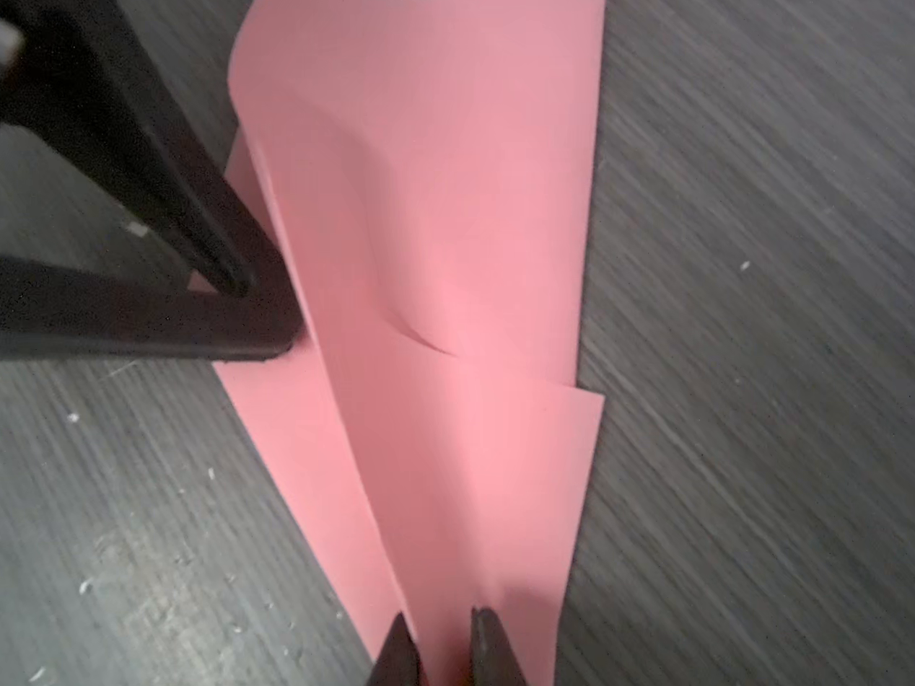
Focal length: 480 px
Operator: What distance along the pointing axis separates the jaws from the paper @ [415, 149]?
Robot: approx. 0.078 m
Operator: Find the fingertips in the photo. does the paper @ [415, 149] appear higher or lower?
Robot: higher
